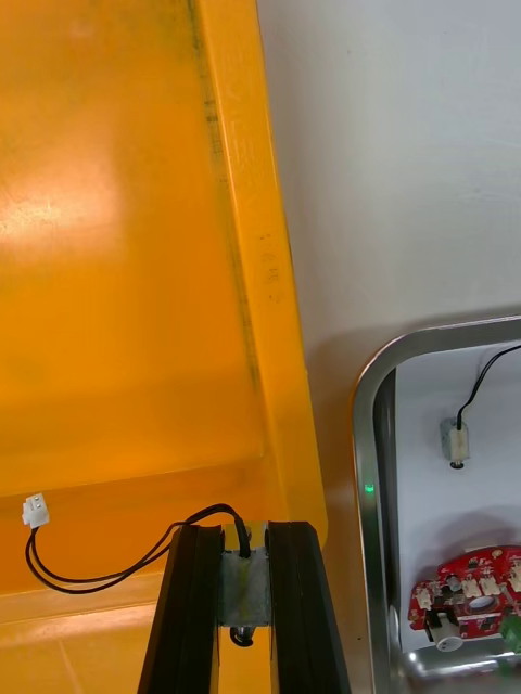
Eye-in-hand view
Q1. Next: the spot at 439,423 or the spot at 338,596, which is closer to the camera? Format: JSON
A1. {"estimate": "spot at 439,423"}

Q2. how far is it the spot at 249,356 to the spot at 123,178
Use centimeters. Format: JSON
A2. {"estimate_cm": 10.4}

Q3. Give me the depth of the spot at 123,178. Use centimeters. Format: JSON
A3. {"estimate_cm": 19.4}

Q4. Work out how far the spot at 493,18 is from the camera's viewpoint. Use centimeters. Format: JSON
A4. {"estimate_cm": 18.1}

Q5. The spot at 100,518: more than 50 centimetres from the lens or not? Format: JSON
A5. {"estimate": false}

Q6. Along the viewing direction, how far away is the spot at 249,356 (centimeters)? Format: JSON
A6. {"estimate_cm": 21.9}

